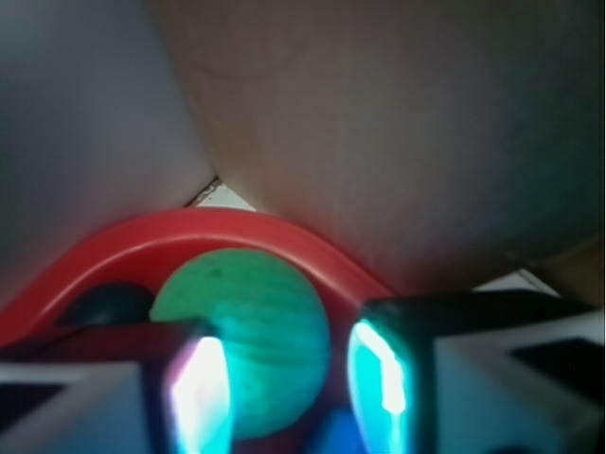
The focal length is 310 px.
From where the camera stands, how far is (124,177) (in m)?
0.073

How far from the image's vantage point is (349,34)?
0.031 m

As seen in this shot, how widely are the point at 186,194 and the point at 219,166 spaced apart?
0.045ft

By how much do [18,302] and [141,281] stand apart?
0.028 m

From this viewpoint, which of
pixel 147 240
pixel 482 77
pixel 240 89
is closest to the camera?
pixel 482 77

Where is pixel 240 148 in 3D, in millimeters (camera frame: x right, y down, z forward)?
(-10, -19, 69)

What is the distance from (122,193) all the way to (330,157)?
5.4 centimetres

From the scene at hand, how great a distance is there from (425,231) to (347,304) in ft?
0.092

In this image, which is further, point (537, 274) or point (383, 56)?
point (537, 274)

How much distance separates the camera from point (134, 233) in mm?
75

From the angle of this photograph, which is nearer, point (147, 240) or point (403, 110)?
point (403, 110)

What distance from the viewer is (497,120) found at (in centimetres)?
2.7

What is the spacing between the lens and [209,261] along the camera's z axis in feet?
0.194

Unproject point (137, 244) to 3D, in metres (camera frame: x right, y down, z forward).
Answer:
(-0.036, 0.003, 0.074)

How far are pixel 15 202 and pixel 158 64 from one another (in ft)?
0.127

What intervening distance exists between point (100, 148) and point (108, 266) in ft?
0.090

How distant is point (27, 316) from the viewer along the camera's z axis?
6.6 cm

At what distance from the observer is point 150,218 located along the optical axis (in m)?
0.077

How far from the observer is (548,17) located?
0.018 metres

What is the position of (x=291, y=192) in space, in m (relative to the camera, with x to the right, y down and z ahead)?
(0.001, -0.009, 0.068)

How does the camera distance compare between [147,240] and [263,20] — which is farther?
[147,240]

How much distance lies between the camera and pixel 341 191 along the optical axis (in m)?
0.054

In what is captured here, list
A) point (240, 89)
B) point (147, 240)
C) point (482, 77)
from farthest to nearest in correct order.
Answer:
point (147, 240) → point (240, 89) → point (482, 77)
